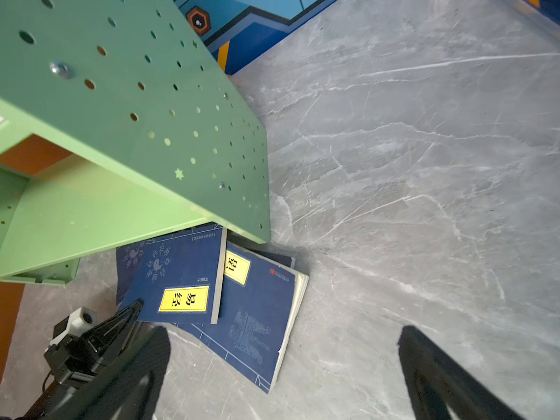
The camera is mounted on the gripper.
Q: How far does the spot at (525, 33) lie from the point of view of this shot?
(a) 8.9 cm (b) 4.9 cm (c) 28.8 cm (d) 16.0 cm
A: (c)
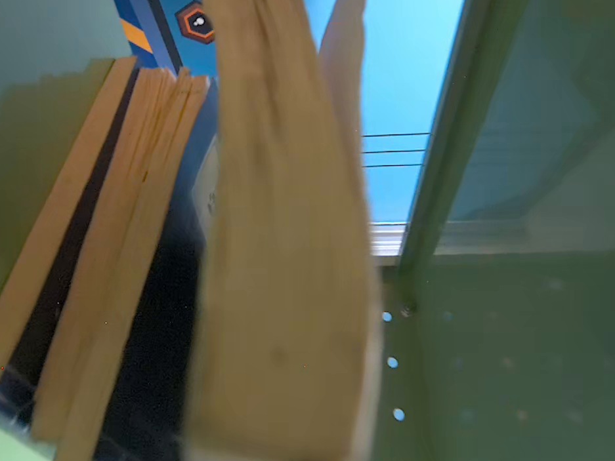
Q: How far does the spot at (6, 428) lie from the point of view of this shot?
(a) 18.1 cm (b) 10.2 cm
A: (b)
